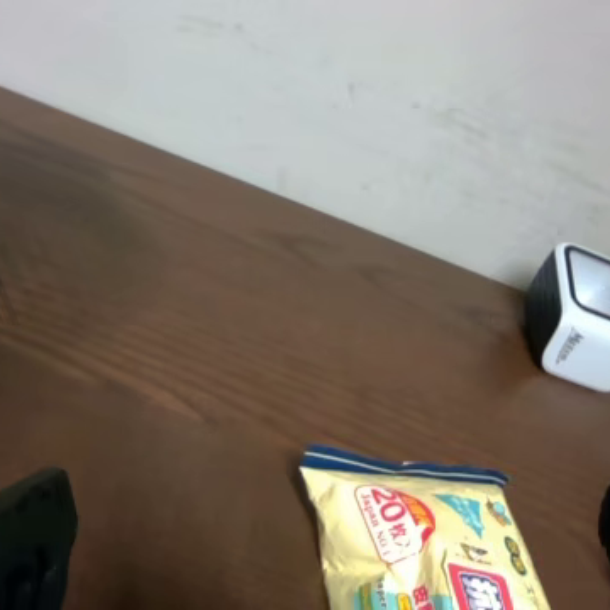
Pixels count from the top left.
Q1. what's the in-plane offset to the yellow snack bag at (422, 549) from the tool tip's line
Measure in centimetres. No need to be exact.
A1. right by 4, down by 14

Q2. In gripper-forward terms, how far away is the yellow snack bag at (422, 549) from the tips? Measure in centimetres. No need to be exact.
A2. 11

